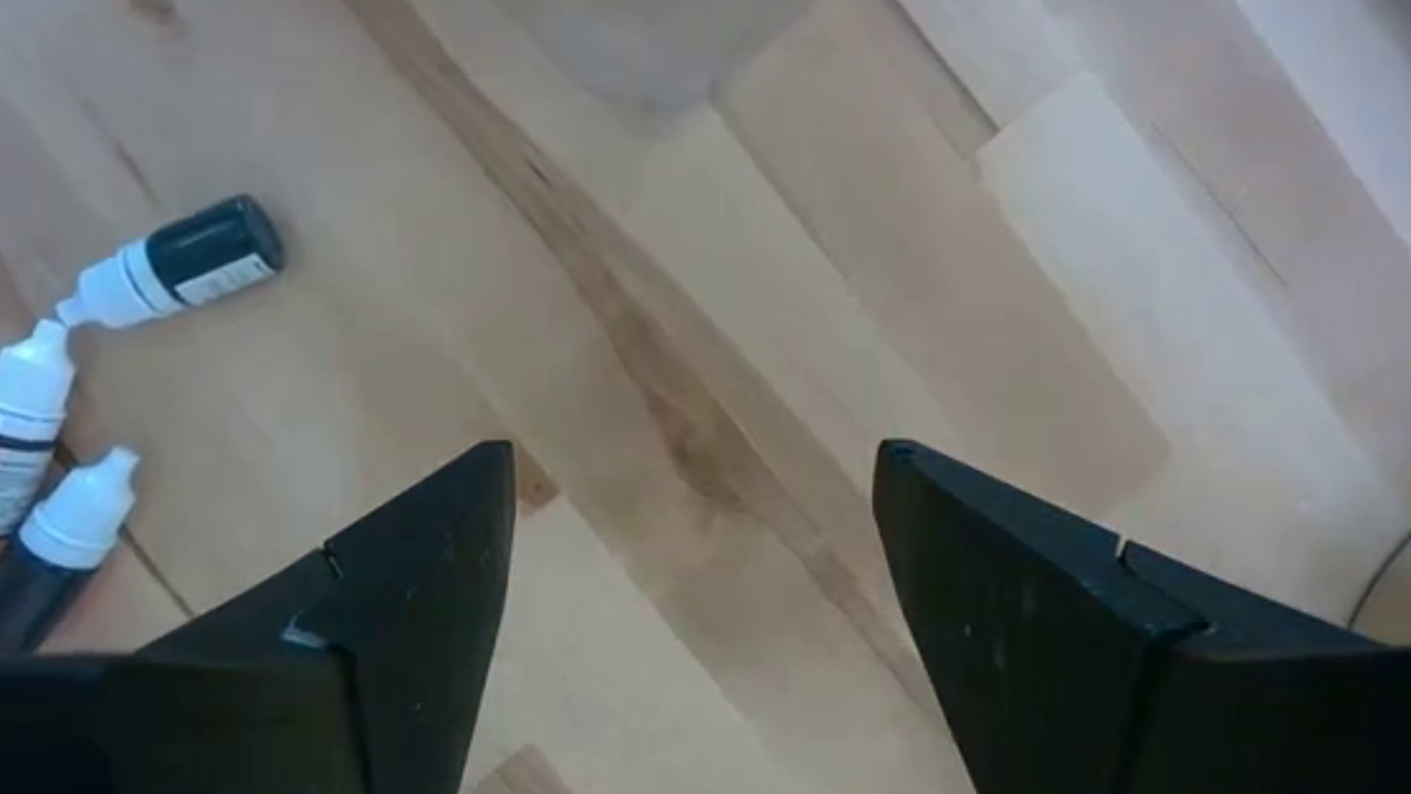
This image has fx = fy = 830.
width of the white cap @ (x=74, y=524) in scene ... 0.7 in.
the white cap @ (x=74, y=524) z-depth ... 7.0 in.
